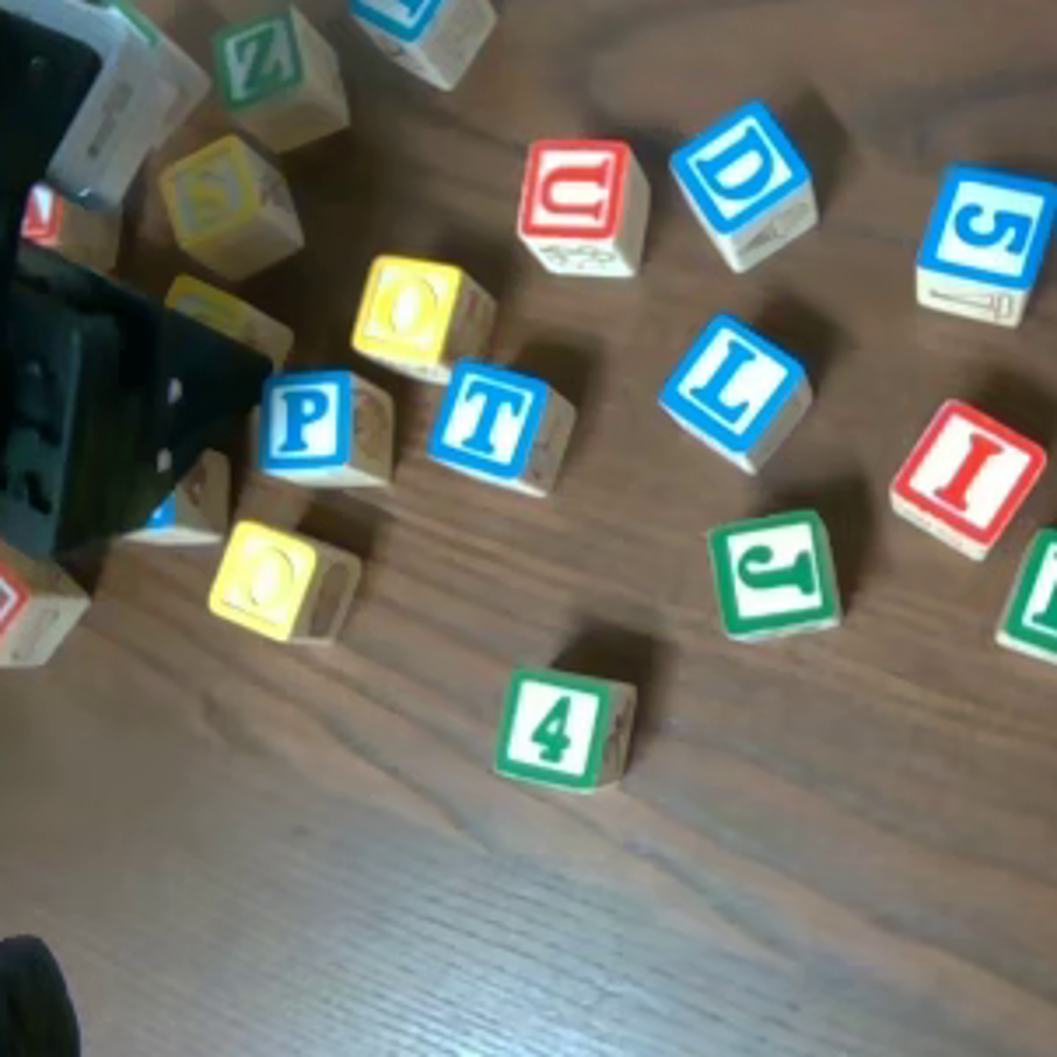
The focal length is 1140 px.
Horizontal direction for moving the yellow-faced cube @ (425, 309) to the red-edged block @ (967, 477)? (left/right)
right
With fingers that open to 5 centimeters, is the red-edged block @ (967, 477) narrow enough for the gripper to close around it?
Yes
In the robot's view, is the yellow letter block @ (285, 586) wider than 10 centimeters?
No
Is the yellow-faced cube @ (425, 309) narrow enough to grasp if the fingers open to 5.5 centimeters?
Yes
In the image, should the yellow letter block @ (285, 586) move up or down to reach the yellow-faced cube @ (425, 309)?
up
